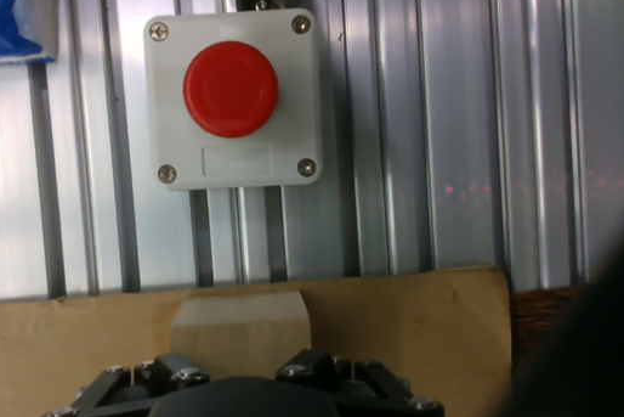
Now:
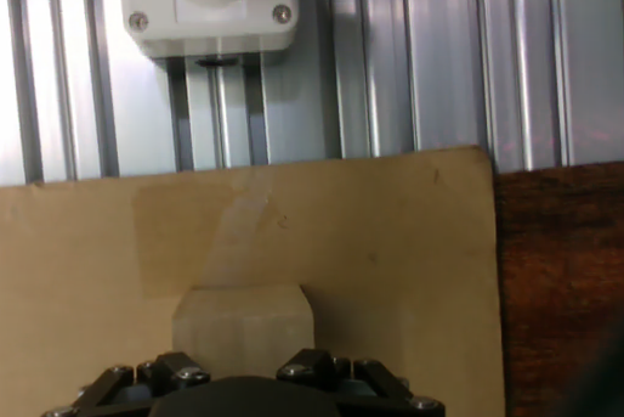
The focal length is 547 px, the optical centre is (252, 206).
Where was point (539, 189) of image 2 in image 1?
[554, 307]
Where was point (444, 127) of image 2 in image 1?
[462, 244]
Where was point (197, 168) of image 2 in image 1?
[216, 279]
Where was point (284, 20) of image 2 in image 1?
[309, 172]
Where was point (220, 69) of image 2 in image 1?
[241, 188]
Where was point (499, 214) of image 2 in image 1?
[514, 331]
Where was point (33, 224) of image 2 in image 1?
[55, 337]
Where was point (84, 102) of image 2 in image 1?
[106, 217]
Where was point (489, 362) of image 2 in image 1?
out of view
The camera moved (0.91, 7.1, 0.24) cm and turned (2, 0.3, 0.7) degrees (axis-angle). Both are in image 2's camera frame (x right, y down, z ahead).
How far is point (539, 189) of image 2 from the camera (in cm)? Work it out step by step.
Match in image 1: (554, 307)
Lens distortion: small
With the camera's turn undone = (554, 307) rotated by (-2, -0.3, -0.7) degrees = (554, 323)
Parallax in y = 323 - 189 = 134 px
Pixels from centre = 323 - 206 = 117 px
Depth = (focal length * move down - pixels from centre * move ahead) / parallax = (547 * 7.1 - 117 * 0.24) / 134 = (3883.7 - 28.08) / 134 = 3855.62 / 134 = 28.8 cm
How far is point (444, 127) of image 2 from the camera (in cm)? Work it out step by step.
Match in image 1: (462, 244)
Lens distortion: small
With the camera's turn undone = (462, 244) rotated by (-2, -0.3, -0.7) degrees = (460, 261)
Parallax in y = 261 - 127 = 134 px
Pixels from centre = 261 - 206 = 55 px
Depth = (focal length * move down - pixels from centre * move ahead) / parallax = (547 * 7.1 - 55 * 0.24) / 134 = (3883.7 - 13.2) / 134 = 3870.5 / 134 = 28.9 cm
